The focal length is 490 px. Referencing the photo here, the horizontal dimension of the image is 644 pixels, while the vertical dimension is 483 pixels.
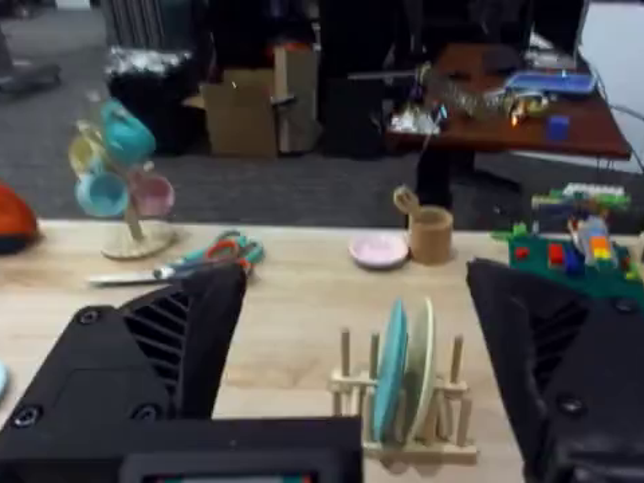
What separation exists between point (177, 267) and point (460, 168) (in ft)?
8.483

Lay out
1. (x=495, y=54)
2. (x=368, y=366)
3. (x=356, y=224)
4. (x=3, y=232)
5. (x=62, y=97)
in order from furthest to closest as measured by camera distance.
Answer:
(x=62, y=97) → (x=356, y=224) → (x=495, y=54) → (x=3, y=232) → (x=368, y=366)

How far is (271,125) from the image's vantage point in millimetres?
3210

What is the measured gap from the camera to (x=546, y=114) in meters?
1.494

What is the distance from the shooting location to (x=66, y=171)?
333.7 centimetres

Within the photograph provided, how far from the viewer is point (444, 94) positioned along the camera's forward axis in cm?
153.1

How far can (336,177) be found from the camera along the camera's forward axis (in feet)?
10.016

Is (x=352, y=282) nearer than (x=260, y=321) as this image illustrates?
No

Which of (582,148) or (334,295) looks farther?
(582,148)

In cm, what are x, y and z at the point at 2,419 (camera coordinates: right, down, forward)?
(-28.8, 16.1, 46.5)

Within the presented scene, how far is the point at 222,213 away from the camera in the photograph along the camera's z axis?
8.870ft

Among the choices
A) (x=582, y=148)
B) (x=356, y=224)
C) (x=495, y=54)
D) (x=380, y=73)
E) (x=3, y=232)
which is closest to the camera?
(x=3, y=232)

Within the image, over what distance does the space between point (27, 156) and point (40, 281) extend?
347.4 cm

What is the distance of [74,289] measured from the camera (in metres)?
0.635

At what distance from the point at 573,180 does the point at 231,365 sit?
2.898 metres

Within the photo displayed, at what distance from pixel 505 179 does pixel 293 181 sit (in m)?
1.267

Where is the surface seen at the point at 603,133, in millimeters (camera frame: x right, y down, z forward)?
(805, -310, 1353)

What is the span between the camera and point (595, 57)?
9.567 feet

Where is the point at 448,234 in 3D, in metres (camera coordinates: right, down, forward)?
(0.165, -0.010, 0.628)

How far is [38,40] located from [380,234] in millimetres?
7624

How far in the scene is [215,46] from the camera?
3536mm

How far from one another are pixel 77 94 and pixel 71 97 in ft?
0.363

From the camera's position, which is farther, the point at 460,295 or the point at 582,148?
the point at 582,148
